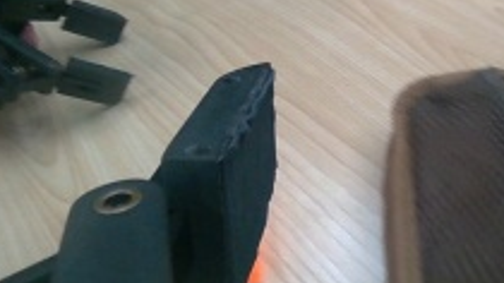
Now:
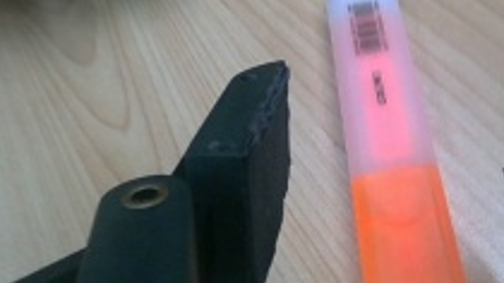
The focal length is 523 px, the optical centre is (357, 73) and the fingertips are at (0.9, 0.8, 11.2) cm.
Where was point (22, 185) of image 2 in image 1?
[6, 242]
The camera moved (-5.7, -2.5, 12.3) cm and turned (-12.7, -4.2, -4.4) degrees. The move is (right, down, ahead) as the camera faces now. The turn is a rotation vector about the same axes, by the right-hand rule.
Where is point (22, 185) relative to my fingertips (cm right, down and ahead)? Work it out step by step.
Match in image 1: (6, 242)
Lens distortion: small
With the camera's turn undone = (6, 242) rotated by (12.7, 4.2, 4.4) degrees = (65, 93)
Shift in y = 93 - 185 = -92 px
Pixels from centre = 93 - 73 = 20 px
Depth = (focal length · move down - pixels from centre · move ahead) / shift = (523 · (-2.5) - 20 · 12.3) / (-92) = (-1307.5 - 246) / (-92) = -1553.5 / (-92) = 16.9 cm
Right of the camera = (x - centre x) · depth / focal length = (22 - 357) · 16.9 / 523 = -10.8 cm
Down from the camera = (y - centre y) · depth / focal length = (185 - 73) · 16.9 / 523 = 3.6 cm
Offset = (right, down, depth) - fingertips = (-10.8, 3.6, 16.9) - (0.9, 0.8, 11.2) = (-11.7, 2.8, 5.7) cm
Between the fingers? no
